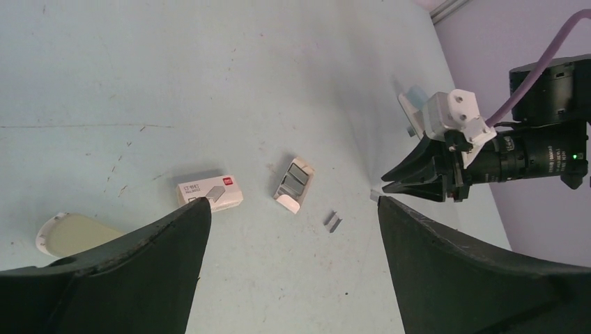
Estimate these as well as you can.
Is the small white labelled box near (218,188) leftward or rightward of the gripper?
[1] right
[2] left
2
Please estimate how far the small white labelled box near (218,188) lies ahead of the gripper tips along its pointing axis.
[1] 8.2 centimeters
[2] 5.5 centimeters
1
